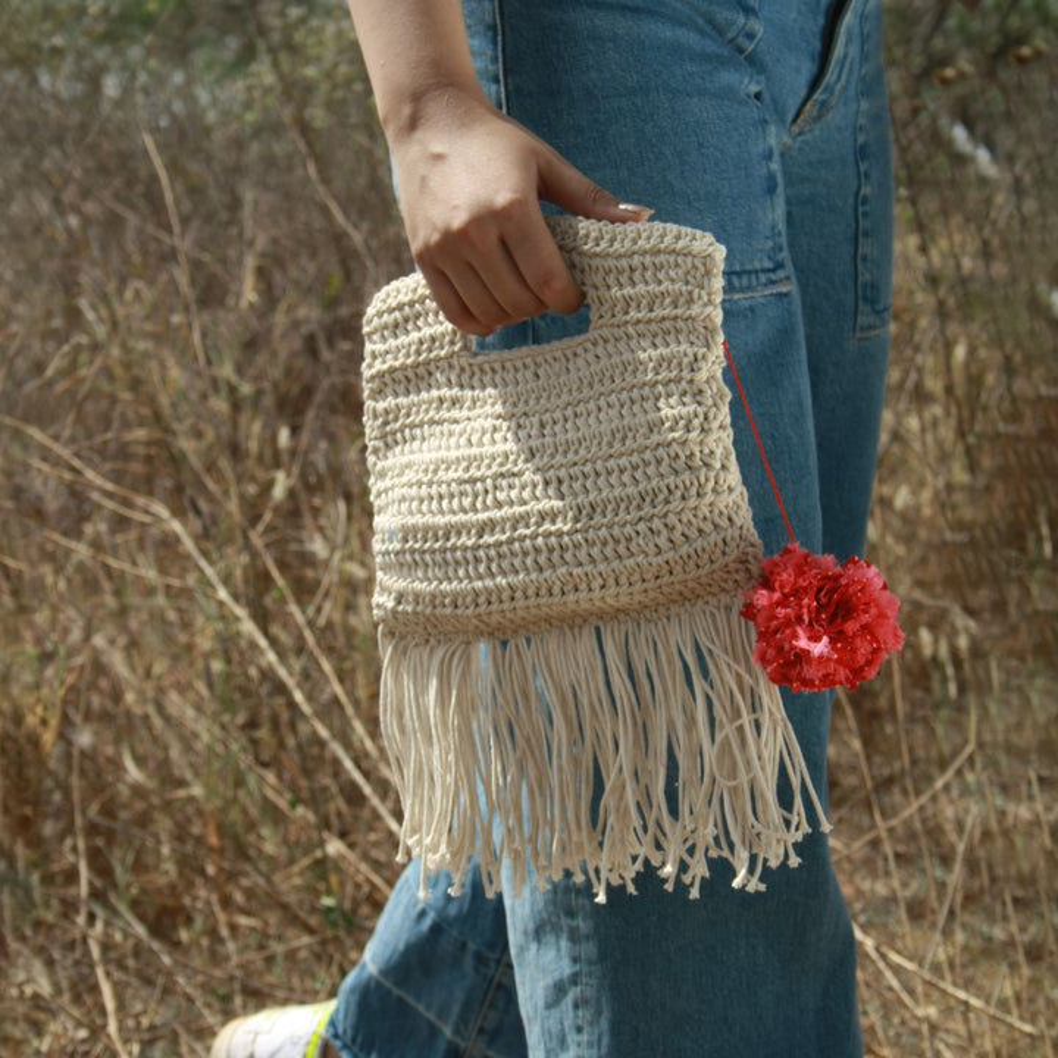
the red pom pom near (822, 620) camera depth: 97.6 centimetres.
estimated depth of the long tassel fringe near (595, 753): 106.5 centimetres.
measured depth of the crochet handbag near (575, 582): 103.1 centimetres.
the red yarn cord near (760, 444) distance from lens: 105.3 centimetres.
camera-to-spot at (741, 69) distance: 107.0 centimetres.
the crochet handbag near (575, 582) to the red pom pom near (822, 620) straight line: 13.4 centimetres.
camera depth of the spot at (529, 688): 105.8 centimetres.
distance between the long tassel fringe near (595, 753) and the red yarn cord near (760, 444): 18.8 centimetres.
